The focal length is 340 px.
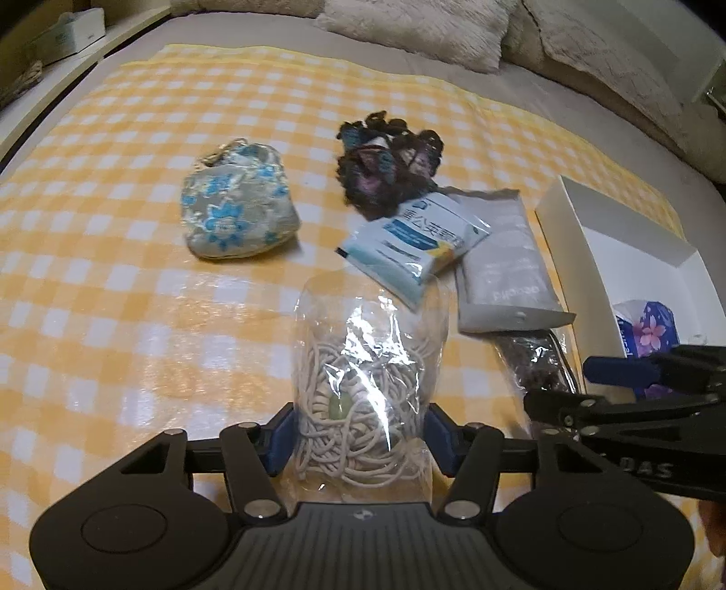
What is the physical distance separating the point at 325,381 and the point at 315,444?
25 millimetres

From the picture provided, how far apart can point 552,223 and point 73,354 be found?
387 millimetres

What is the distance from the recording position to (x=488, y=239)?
23.4cm

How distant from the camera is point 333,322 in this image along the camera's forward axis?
0.141 metres

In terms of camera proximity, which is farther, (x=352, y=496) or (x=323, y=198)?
(x=323, y=198)

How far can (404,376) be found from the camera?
5.14 inches

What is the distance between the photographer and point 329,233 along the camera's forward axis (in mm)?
233

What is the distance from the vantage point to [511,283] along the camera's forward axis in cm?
21.4

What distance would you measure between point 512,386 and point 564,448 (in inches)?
5.32

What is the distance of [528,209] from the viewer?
30.1 centimetres

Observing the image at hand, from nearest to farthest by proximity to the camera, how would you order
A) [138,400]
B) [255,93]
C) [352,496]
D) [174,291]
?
[352,496]
[138,400]
[174,291]
[255,93]

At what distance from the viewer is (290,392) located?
0.174 meters

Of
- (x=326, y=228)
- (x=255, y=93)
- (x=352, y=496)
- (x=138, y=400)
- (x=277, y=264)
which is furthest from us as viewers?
(x=255, y=93)

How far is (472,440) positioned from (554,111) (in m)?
0.670

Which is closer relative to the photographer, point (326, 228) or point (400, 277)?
point (400, 277)

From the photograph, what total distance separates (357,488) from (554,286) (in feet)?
0.789

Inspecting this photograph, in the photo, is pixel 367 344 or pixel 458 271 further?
pixel 458 271

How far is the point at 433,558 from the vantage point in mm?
46

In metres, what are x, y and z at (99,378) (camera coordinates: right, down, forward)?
(-0.145, 0.026, 0.144)

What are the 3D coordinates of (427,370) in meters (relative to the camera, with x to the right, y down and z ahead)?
(0.026, 0.016, 0.135)

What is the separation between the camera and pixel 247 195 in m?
0.181

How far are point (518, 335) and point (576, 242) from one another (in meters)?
0.109

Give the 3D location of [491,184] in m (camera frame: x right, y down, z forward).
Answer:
(0.132, -0.152, 0.307)
